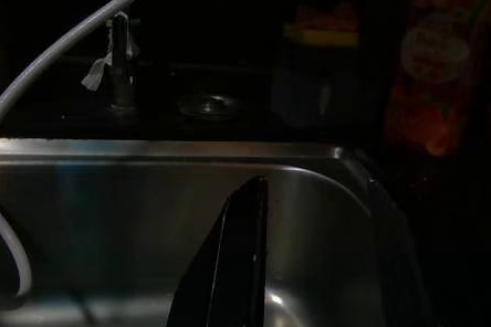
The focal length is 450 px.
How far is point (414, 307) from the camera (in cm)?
7.0
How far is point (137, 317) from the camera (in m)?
0.50
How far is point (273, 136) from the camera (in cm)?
53.7
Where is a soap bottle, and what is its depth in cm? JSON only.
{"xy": [455, 1], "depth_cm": 46.1}
